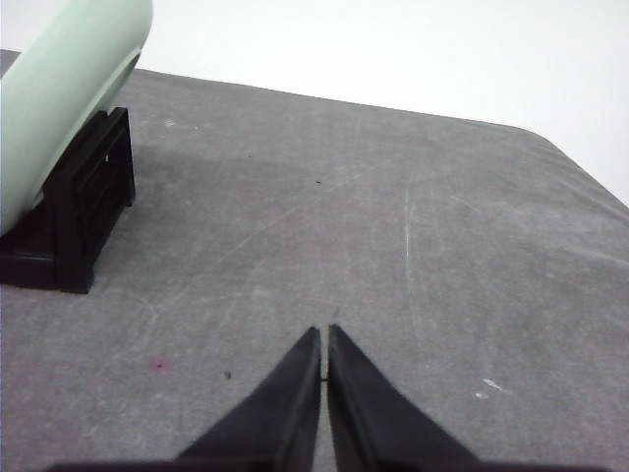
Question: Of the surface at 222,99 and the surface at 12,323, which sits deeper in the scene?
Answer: the surface at 222,99

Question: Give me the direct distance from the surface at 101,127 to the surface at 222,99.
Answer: 34.2cm

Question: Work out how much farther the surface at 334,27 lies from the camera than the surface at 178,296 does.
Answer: 34.7cm

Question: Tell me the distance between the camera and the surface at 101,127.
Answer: 29.1cm

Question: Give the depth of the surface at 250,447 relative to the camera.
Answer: 6.9cm

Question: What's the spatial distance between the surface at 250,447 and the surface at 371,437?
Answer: 1.9cm

